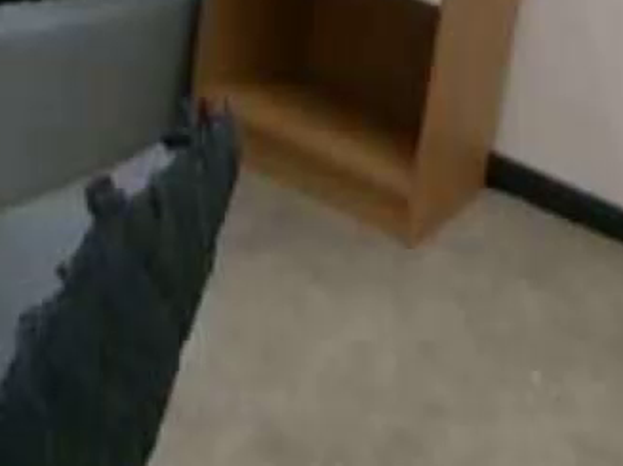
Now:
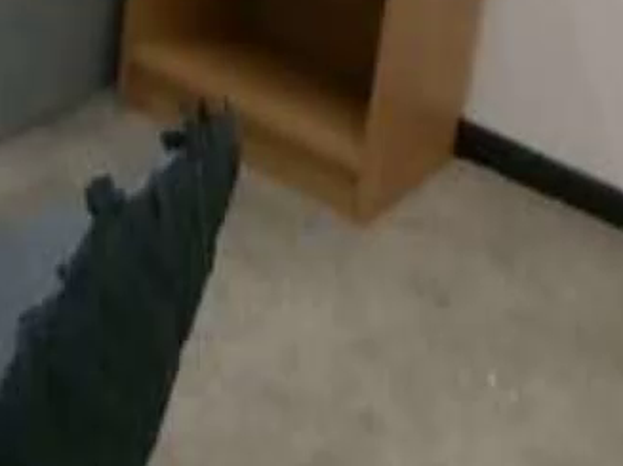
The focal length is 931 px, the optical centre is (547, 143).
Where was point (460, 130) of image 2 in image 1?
[491, 163]
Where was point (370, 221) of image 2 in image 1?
[417, 243]
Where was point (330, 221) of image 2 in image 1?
[383, 242]
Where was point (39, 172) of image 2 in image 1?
hidden
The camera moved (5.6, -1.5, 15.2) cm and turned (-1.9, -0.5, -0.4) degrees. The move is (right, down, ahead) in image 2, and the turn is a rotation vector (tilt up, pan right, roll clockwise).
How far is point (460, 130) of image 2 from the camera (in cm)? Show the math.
Same point in image 1: (491, 163)
Lens distortion: small
Corrected for the turn = (491, 163) rotated by (1.9, 0.5, 0.4) degrees = (499, 132)
Disparity in x = 499 - 460 = 39 px
Pixels from centre = 499 - 547 = -48 px
Depth = (focal length * move right - pixels from centre * move ahead) / disparity = (931 * 5.6 - (-48) * 15.2) / 39 = (5213.6 - (-729.6)) / 39 = 5943.2 / 39 = 152.4 cm
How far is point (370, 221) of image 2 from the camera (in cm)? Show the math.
Same point in image 1: (417, 243)
Lens distortion: small, but non-square pixels can throw off triangulation
Estimated depth ≈ 125.2 cm
